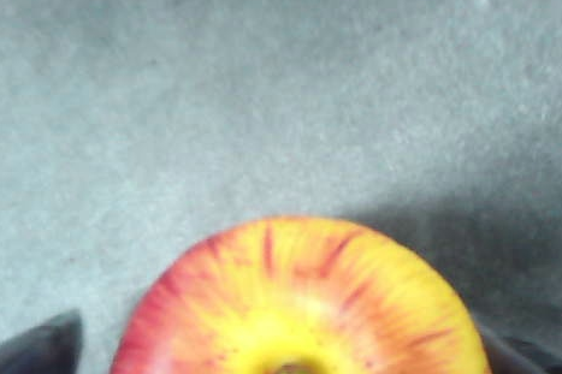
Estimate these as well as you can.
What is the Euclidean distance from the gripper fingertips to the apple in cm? 5.0
